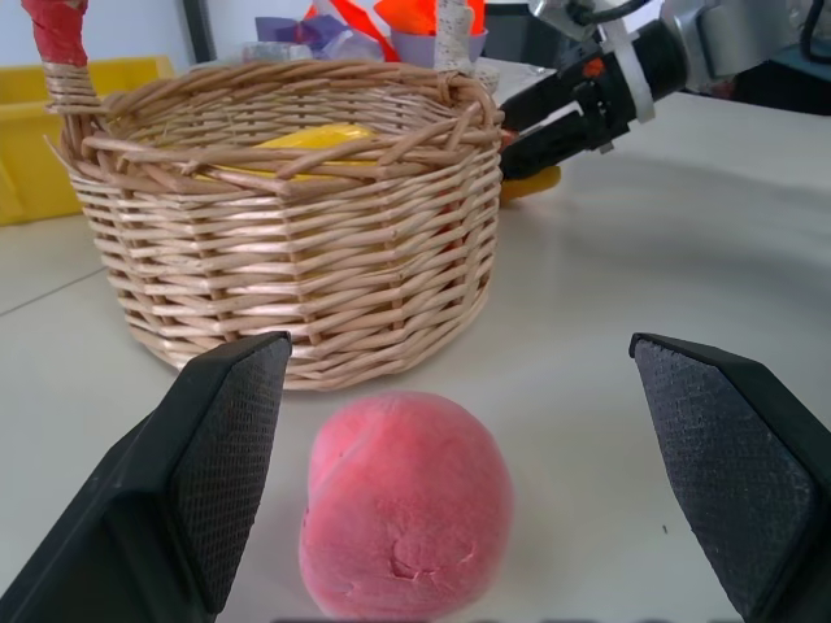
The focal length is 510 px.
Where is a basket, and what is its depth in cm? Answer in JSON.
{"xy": [365, 260], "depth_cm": 18.9}
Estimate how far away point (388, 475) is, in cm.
12.7
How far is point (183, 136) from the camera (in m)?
0.29
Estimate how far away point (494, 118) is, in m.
0.22
